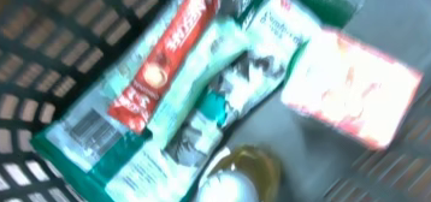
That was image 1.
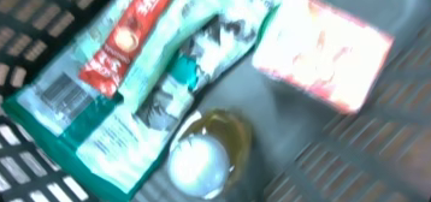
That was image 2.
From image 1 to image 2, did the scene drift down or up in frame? Up
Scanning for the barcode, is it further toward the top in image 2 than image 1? Yes
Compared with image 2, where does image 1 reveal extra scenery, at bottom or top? Top
